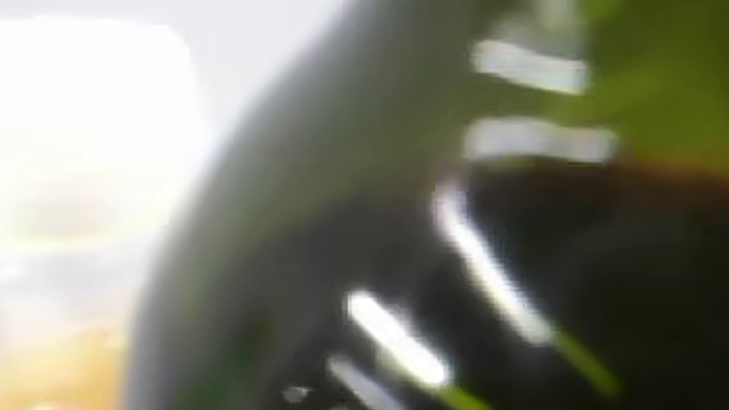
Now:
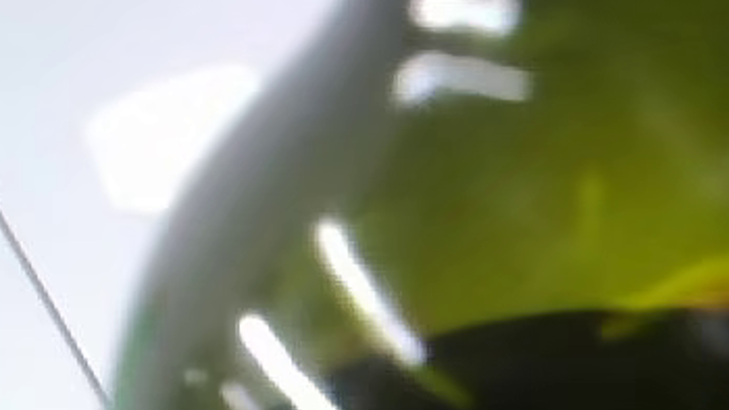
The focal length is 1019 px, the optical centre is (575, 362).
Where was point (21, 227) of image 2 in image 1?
out of view
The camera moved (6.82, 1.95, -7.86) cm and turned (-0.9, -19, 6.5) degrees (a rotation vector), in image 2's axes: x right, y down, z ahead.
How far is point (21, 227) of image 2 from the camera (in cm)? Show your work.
In image 1: out of view, so can't triangulate
Estimated depth ≈ 39.3 cm
